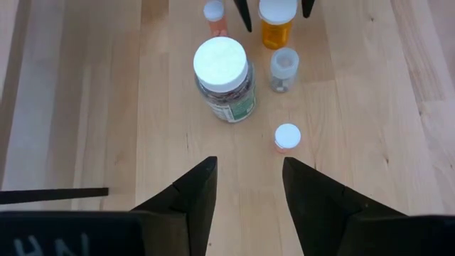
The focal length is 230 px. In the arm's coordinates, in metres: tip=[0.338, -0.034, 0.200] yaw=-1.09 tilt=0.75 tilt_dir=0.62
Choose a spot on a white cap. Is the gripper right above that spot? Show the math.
White cap: at (220, 63)
Spot straight below the gripper: (258, 205)
Error right in the picture: about -0.026 m
Error up in the picture: about 0.113 m
Picture right, in the arm's axes = (cos(yaw), sin(yaw)) = (cos(-1.09), sin(-1.09)) = (0.462, -0.887)
Picture up, in the arm's axes = (-sin(yaw), cos(yaw)) = (0.887, 0.462)
Move = error right * picture right + error up * picture up = -0.026 * (0.462, -0.887) + 0.113 * (0.887, 0.462) = (0.088, 0.075) m
Goal = tip + move = (0.338, -0.034) + (0.088, 0.075) = (0.426, 0.041) m
Distance to move = sqrt(0.088^2 + 0.075^2) = 0.116 m
Lined up (within 0.02 m)? 0.116 >= 0.02, so no
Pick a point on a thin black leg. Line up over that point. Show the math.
Thin black leg: at (16, 196)
Spot straight below the gripper: (258, 205)
Error right in the picture: about -0.199 m
Error up in the picture: about -0.002 m
Picture right, in the arm's axes = (cos(yaw), sin(yaw)) = (cos(-1.09), sin(-1.09)) = (0.462, -0.887)
Picture up, in the arm's axes = (-sin(yaw), cos(yaw)) = (0.887, 0.462)
Move = error right * picture right + error up * picture up = -0.199 * (0.462, -0.887) + (-0.002) * (0.887, 0.462) = (-0.094, 0.176) m
Goal = tip + move = (0.338, -0.034) + (-0.094, 0.176) = (0.244, 0.142) m
Distance to move = sqrt((-0.094)^2 + 0.176^2) = 0.200 m
Lined up before moving (within 0.02 m)? 0.200 >= 0.02, so no
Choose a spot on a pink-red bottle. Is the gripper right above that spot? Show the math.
Pink-red bottle: at (217, 10)
Spot straight below the gripper: (258, 205)
Error right in the picture: about -0.038 m
Error up in the picture: about 0.224 m
Picture right, in the arm's axes = (cos(yaw), sin(yaw)) = (cos(-1.09), sin(-1.09)) = (0.462, -0.887)
Picture up, in the arm's axes = (-sin(yaw), cos(yaw)) = (0.887, 0.462)
Move = error right * picture right + error up * picture up = -0.038 * (0.462, -0.887) + 0.224 * (0.887, 0.462) = (0.181, 0.137) m
Goal = tip + move = (0.338, -0.034) + (0.181, 0.137) = (0.519, 0.103) m
Distance to move = sqrt(0.181^2 + 0.137^2) = 0.227 m
Lined up (within 0.02 m)? 0.227 >= 0.02, so no
